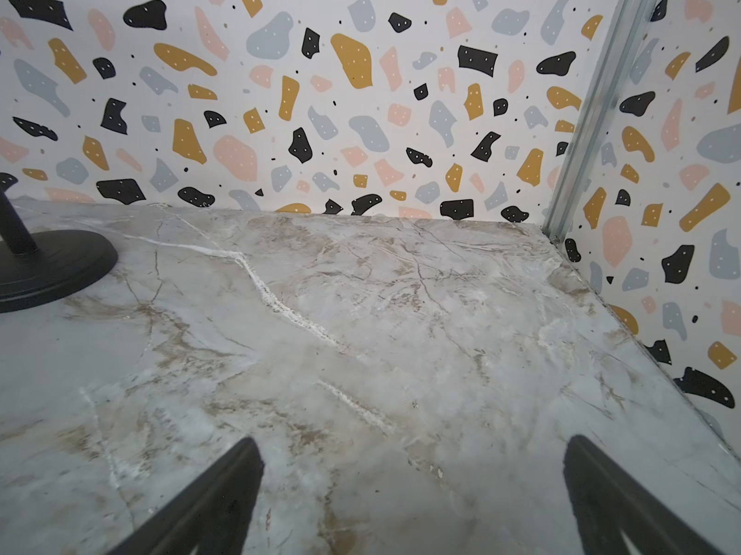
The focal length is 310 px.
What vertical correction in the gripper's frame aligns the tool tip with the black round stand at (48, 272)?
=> down: 3.7 cm
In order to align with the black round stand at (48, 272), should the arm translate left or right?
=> left
